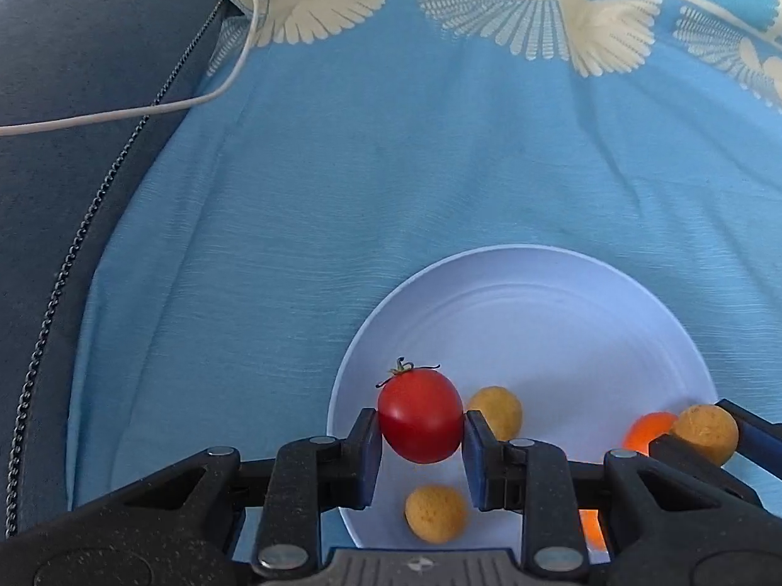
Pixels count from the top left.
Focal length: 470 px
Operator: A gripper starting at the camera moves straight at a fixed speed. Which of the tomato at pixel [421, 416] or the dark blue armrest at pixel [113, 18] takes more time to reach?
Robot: the dark blue armrest
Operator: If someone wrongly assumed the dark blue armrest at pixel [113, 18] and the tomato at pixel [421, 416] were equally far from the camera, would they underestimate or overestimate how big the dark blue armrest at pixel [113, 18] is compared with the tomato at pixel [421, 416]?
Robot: underestimate
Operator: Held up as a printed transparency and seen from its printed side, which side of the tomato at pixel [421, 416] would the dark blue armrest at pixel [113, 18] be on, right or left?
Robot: left
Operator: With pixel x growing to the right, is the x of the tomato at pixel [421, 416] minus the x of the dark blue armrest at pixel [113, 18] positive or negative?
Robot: positive
